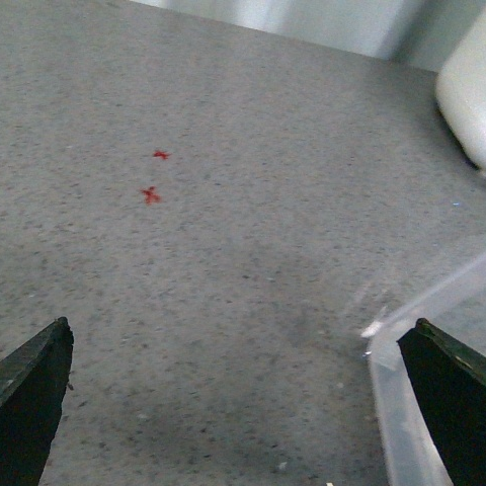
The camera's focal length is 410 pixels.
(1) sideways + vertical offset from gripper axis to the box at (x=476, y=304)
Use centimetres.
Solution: The alignment correction needed for the box at (x=476, y=304) in gripper coordinates is 17.8 centimetres to the right and 9.8 centimetres down.
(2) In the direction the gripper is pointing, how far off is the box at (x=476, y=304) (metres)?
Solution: The gripper's remaining advance to be level with the box at (x=476, y=304) is 0.138 metres.
